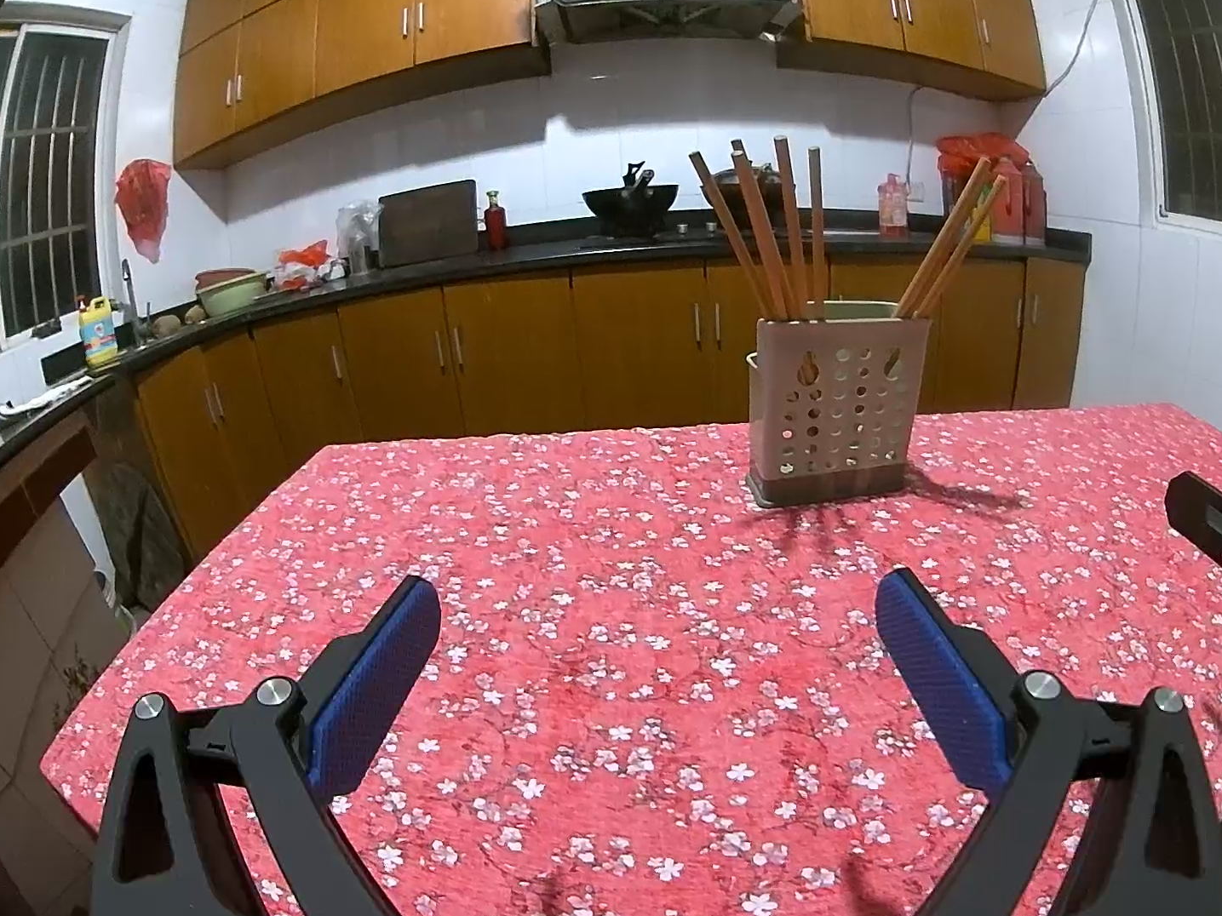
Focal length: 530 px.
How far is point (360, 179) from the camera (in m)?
1.734
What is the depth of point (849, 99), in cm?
175.2
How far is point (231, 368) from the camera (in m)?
1.263
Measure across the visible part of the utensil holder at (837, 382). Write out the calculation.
Actual span ≈ 15.7 cm
Edge pixels: (838, 301), (838, 499)
Apparent span = 499 - 301 = 198 px
